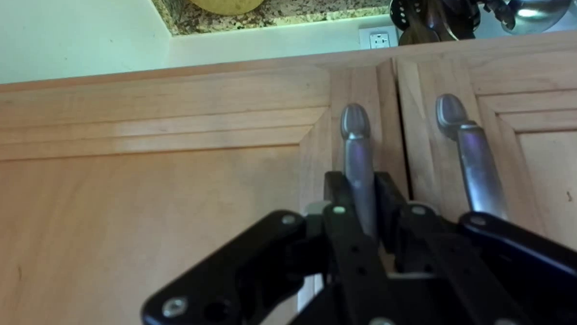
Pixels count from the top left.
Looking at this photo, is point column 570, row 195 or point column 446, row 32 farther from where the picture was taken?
point column 446, row 32
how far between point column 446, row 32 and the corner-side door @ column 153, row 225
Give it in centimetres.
47.9 cm
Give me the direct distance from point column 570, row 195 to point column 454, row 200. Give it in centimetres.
6.0 cm
